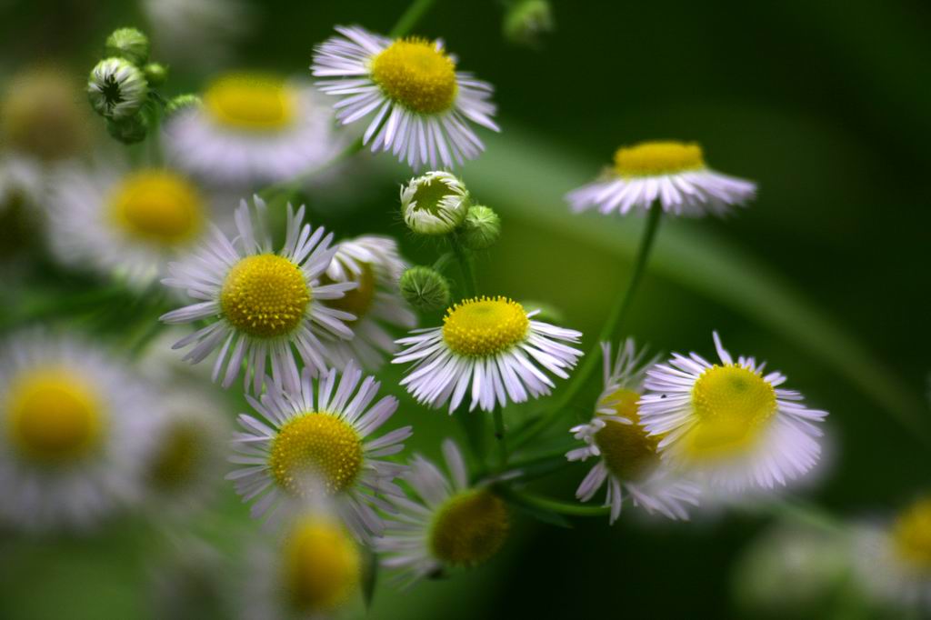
1. narrower than 3.4 cm, the white daisy flower at column 261, row 301? Answer yes or no.
yes
2. depth from camera for the green stem at column 605, row 335
12.7 cm
3. camera to the yellow disc floret at column 54, row 416 distance pls
11.3 cm
4. Between the flower bud at column 434, row 203 and the white daisy flower at column 261, row 301, how far is it?
1.6 cm
5. What's the distance from my viewpoint to the flower bud at column 434, row 203?
11.6 cm
